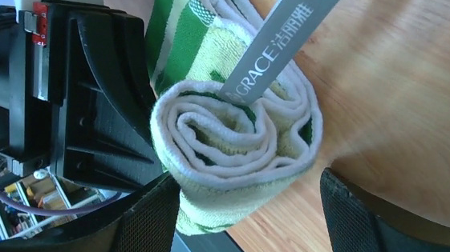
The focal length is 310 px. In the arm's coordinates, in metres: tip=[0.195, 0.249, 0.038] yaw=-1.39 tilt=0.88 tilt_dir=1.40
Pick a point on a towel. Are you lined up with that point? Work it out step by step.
Towel: at (233, 155)
Where the gripper would land if it went straight down: (250, 178)
Offset right in the picture ≈ 0.005 m, after correcting for the viewing angle (in raw pixels, the point is left of the landing spot)
Offset up in the picture ≈ 0.024 m
Picture right, in the arm's axes = (cos(yaw), sin(yaw)) = (cos(-1.39), sin(-1.39)) = (0.180, -0.984)
Picture up, in the arm's axes = (-sin(yaw), cos(yaw)) = (0.984, 0.180)
Move = offset right · picture right + offset up · picture up = 0.005 · (0.180, -0.984) + 0.024 · (0.984, 0.180) = (0.025, -0.001) m
Goal = tip + move = (0.195, 0.249) + (0.025, -0.001) = (0.220, 0.248) m
Distance to move = √(0.025² + (-0.001)²) = 0.025 m
Lined up (within 0.02 m)? 0.025 ≥ 0.02, so no
